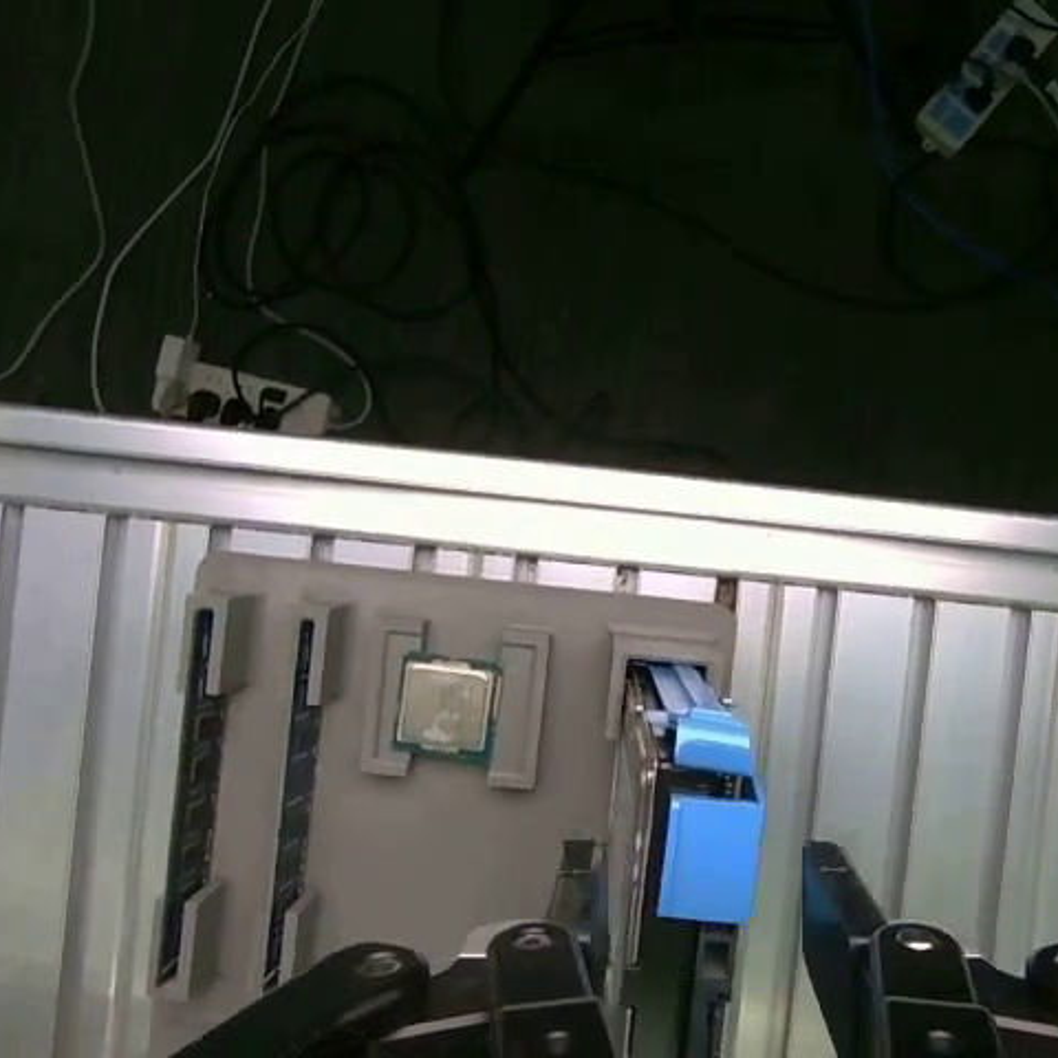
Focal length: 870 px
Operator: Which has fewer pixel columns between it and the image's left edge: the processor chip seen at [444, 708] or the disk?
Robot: the processor chip
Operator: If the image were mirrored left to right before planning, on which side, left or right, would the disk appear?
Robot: left
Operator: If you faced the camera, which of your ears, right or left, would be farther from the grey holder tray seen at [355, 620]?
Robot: left
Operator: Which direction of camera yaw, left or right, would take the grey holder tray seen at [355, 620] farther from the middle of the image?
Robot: right
